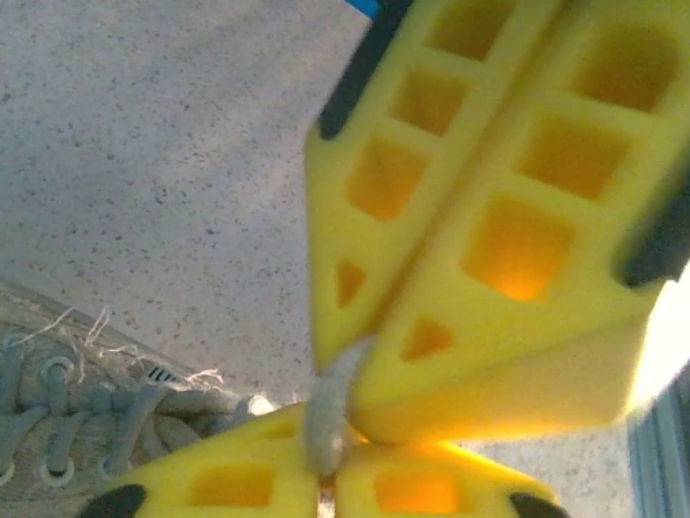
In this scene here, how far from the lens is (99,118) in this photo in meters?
0.292

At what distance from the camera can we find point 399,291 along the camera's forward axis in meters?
0.067

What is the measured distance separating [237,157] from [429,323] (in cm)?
28.6

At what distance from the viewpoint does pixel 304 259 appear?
307mm

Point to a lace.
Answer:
[329,407]

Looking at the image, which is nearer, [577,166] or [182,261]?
[577,166]

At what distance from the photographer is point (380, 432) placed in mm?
70

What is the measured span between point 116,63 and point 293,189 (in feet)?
0.454

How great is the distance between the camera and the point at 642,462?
34.8 centimetres

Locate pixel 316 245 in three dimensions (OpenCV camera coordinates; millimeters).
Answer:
(-4, -2, 73)

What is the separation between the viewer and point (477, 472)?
2.74 inches

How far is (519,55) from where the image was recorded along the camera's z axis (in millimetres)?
65

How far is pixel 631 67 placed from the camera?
62mm

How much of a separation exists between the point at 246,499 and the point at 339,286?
0.033m

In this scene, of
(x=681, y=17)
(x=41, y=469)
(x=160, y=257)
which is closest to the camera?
(x=681, y=17)

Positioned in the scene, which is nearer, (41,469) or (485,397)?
(485,397)

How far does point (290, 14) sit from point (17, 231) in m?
0.350

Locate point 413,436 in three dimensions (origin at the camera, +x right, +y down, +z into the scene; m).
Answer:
(0.009, 0.024, 0.072)
